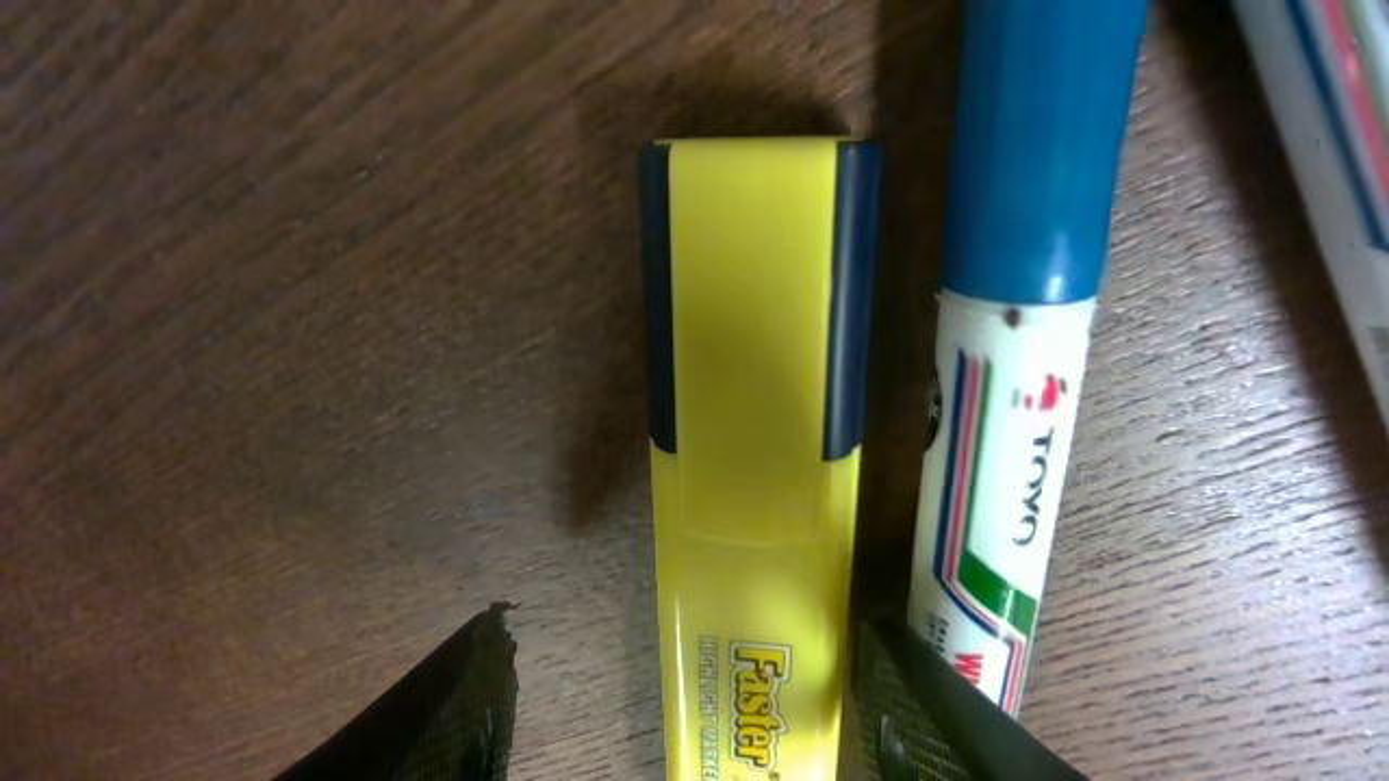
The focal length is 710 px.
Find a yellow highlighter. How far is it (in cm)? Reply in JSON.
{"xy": [747, 434], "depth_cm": 7.4}
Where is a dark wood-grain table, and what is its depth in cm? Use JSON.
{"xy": [285, 283], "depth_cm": 9.4}
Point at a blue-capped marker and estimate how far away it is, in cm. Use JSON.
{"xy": [1031, 218], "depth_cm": 6.4}
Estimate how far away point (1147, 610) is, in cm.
9.4
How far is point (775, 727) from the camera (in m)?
0.091
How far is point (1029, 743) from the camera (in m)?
0.060
